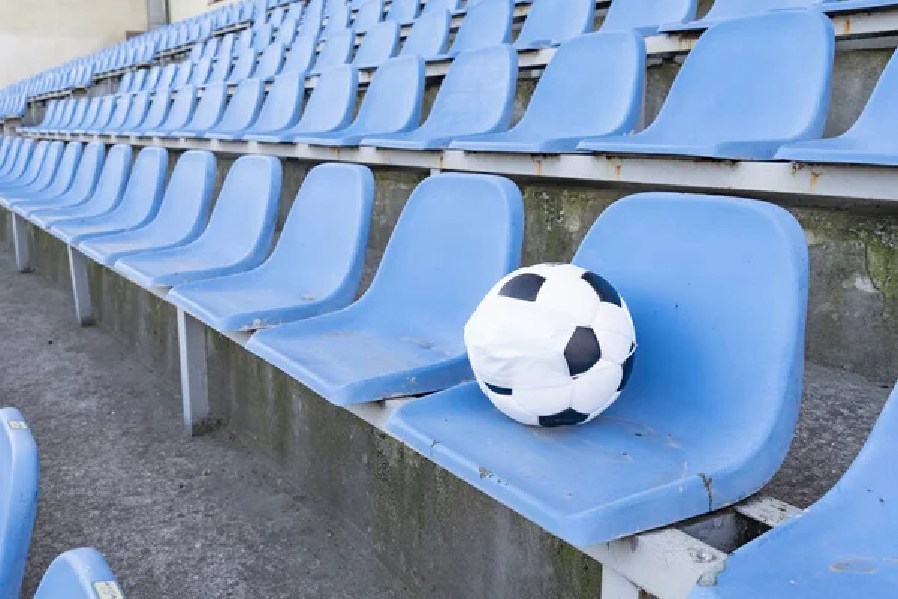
the blue plastic seat seen at (674,375) depth (from camera) (m): 1.65
the seat backrest seen at (708,303) distance to camera (m): 1.62
closer to viewer the soccer ball vs point (873,288): soccer ball
